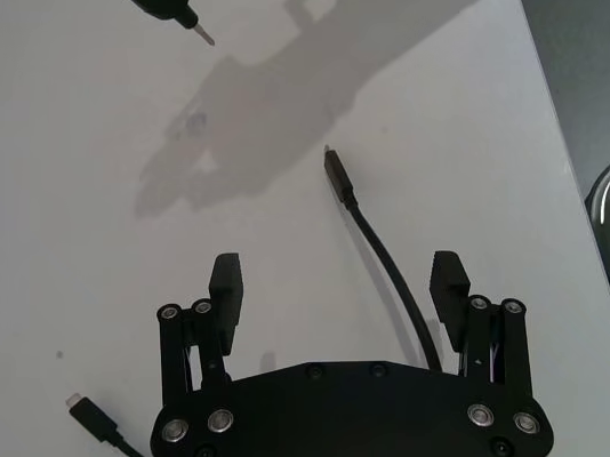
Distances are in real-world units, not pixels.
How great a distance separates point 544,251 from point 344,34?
6.85 inches

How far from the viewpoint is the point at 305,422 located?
10.2cm

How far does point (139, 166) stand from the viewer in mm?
326

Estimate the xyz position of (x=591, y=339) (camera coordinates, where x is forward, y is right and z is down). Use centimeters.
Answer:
(18.2, 11.9, 4.6)

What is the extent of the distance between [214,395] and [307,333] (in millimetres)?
128

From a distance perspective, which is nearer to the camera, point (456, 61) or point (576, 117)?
point (456, 61)

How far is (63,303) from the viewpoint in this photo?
33.4 centimetres

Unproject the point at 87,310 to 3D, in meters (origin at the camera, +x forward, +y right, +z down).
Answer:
(0.319, -0.152, 0.057)

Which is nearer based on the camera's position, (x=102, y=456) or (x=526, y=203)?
(x=526, y=203)

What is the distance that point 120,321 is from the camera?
0.300 metres

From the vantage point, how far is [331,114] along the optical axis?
10.37 inches

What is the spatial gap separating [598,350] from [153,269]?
0.248 m

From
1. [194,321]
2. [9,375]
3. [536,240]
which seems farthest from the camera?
[9,375]

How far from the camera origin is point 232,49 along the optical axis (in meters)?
0.314

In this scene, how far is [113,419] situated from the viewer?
0.929ft

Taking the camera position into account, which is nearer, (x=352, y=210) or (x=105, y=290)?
(x=352, y=210)

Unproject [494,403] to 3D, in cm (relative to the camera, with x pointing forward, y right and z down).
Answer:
(10.7, 4.5, 4.2)

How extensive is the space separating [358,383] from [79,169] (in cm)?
32.8

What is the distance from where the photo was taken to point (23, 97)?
43.8cm

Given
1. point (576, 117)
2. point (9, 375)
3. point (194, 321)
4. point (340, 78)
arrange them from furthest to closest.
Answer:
point (576, 117)
point (9, 375)
point (340, 78)
point (194, 321)

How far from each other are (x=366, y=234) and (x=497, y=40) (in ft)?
0.412

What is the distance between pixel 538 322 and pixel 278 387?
13.4 centimetres

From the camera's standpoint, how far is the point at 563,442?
17.6cm
